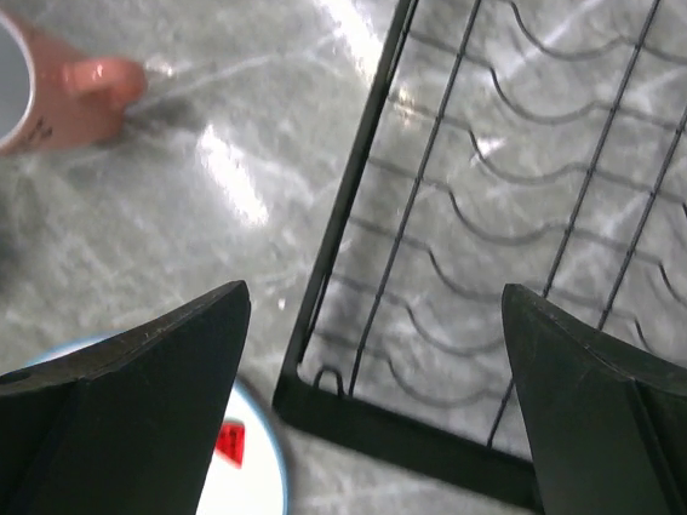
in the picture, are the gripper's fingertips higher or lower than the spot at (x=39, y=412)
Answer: higher
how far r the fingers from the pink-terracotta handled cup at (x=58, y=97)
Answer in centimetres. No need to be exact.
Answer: 19 centimetres
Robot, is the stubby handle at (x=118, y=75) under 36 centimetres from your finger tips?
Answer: yes
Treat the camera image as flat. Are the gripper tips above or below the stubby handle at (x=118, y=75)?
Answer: below
